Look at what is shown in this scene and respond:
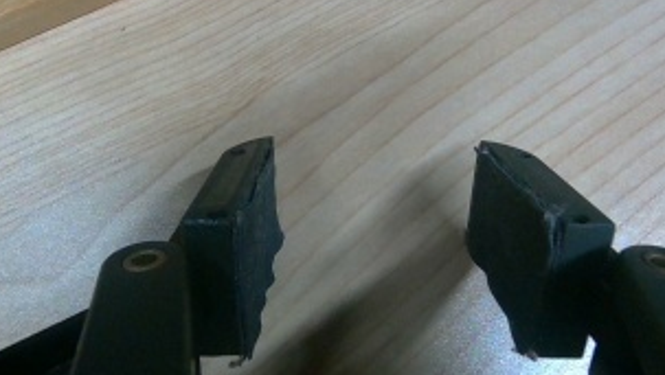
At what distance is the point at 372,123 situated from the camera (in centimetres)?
12.0

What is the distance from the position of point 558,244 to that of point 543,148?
58 millimetres

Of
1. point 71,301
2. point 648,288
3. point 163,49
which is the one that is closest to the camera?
point 648,288

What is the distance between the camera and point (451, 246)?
112 mm

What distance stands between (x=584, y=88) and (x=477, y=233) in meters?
0.058

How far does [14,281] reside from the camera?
0.340 feet

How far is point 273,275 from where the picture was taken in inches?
4.14

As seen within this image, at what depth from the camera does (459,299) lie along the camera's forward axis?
0.108 meters

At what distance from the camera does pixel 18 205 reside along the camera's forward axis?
0.109 meters

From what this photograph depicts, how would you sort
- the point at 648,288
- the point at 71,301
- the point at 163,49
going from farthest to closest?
the point at 163,49, the point at 71,301, the point at 648,288

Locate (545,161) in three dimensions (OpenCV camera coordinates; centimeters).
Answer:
(5.4, -0.7, 11.9)

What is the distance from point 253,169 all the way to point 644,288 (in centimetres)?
6.1

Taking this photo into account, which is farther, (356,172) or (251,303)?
(356,172)

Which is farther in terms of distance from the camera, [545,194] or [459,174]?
[459,174]

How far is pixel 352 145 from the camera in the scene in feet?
0.387

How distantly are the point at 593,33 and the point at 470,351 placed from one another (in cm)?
9.5

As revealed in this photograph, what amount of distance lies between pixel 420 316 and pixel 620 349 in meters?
0.045

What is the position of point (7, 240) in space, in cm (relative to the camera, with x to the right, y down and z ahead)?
(-7.3, 1.2, 10.6)

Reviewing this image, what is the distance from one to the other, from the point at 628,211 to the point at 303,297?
0.268ft

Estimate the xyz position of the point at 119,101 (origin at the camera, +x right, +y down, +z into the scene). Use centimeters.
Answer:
(-5.3, -2.1, 11.8)

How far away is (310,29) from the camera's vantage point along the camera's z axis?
5.04 inches

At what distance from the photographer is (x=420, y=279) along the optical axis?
109mm

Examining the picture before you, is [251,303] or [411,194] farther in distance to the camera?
[411,194]
